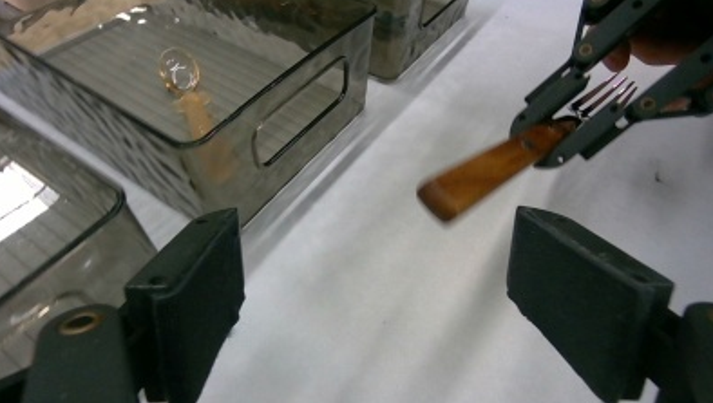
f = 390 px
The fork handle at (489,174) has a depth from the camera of 140 mm.
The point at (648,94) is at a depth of 164 mm.
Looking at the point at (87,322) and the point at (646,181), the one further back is the point at (646,181).
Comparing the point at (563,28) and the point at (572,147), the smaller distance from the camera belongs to the point at (572,147).
